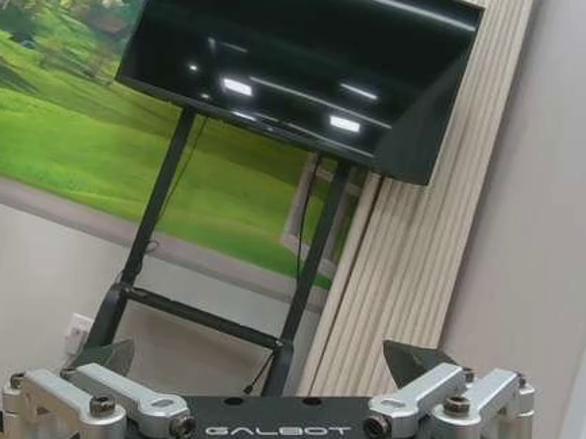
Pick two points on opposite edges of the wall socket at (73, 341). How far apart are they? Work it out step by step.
True span: about 13.6 cm
Opposite edges: (68, 357), (83, 316)
Span in the image = sqrt((83 - 68)^2 + (357 - 316)^2) = 44 px
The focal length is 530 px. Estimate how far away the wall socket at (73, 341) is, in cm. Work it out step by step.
Depth = focal length * true span / span in the image = 530 * 13.6 / 44 = 163.8 cm
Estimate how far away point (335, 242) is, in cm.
176.6
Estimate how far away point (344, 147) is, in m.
1.533
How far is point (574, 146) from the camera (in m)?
1.345
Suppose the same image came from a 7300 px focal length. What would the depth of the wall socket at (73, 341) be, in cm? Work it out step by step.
Depth = focal length * true span / span in the image = 7300 * 13.6 / 44 = 2256.4 cm
